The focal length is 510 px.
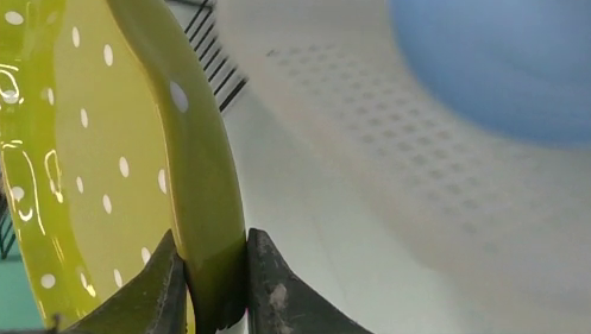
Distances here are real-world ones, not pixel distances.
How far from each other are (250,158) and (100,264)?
0.786 ft

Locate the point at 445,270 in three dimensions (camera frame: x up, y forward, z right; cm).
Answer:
(-3.9, 20.3, 5.6)

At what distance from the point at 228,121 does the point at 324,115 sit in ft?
0.748

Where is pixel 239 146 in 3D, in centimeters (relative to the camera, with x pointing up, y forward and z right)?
(1.8, 46.1, -5.2)

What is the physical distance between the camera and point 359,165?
234mm

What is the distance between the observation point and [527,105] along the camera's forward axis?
0.264 meters

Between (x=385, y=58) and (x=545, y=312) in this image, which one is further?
(x=385, y=58)

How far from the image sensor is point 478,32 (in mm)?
281

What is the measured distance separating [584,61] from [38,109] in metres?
0.256

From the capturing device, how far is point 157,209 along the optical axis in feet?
0.589

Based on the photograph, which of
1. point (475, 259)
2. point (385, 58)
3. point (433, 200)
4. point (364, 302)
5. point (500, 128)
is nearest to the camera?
point (475, 259)

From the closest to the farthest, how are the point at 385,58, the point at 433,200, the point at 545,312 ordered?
the point at 545,312
the point at 433,200
the point at 385,58

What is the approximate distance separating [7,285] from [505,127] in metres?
0.612

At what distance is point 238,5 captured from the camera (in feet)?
0.993

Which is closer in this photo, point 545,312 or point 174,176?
point 174,176

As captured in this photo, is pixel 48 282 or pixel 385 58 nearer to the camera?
pixel 48 282

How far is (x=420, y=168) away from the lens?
0.791ft

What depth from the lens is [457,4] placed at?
0.288 m

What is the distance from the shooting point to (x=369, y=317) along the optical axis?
0.360 metres

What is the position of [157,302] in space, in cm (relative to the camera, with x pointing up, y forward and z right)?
(-2.4, 8.6, -2.4)

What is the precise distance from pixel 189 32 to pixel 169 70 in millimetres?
428

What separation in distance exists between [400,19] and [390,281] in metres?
0.165

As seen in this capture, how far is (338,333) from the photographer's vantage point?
7.5 centimetres
